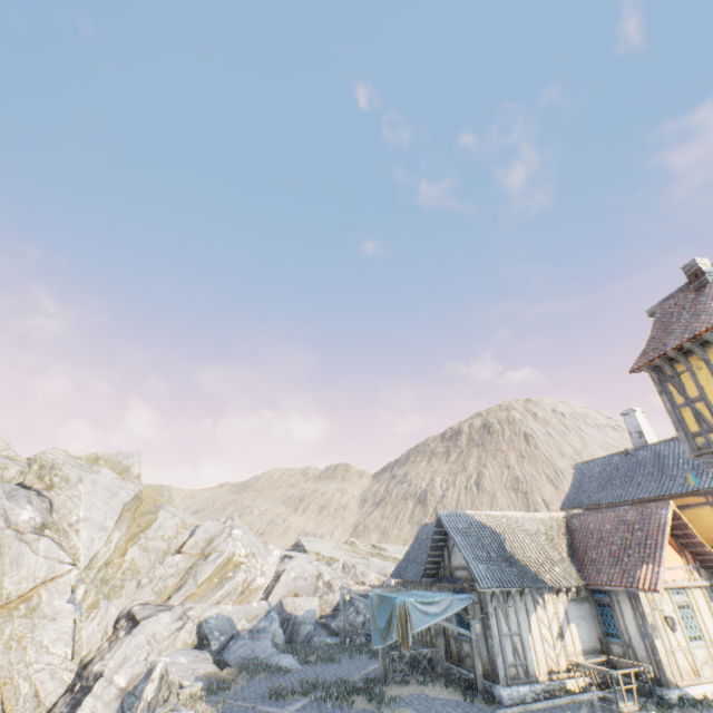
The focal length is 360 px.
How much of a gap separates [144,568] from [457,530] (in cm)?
2078

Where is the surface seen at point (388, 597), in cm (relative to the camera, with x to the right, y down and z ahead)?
(133, 1010, 1493)

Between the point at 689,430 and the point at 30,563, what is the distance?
98.5 ft

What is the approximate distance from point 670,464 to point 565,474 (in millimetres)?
67146

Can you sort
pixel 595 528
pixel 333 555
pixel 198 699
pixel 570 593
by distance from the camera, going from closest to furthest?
pixel 198 699 → pixel 570 593 → pixel 595 528 → pixel 333 555

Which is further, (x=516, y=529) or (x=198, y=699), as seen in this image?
(x=516, y=529)

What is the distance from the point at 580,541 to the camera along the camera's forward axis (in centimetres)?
1716

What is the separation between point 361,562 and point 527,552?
2316 centimetres

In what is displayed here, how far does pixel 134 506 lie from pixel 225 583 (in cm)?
988

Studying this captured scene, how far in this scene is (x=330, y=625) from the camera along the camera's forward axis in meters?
22.5

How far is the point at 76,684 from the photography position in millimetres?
17203

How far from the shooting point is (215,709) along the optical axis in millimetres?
12492

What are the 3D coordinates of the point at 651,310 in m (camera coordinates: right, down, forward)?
(11.69, -1.83, 14.15)

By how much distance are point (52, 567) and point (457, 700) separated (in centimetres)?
2146

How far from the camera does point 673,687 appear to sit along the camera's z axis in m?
12.4

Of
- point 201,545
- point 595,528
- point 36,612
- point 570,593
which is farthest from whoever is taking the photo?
point 201,545

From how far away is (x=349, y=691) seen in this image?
13336 mm

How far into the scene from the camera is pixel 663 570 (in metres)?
13.1

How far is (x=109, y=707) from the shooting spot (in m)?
15.9

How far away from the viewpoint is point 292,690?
13.7 m

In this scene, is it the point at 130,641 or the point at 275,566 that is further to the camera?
the point at 275,566

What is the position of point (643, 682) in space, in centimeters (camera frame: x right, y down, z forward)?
(982, 1115, 1220)

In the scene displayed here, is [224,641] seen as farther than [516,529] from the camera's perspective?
Yes
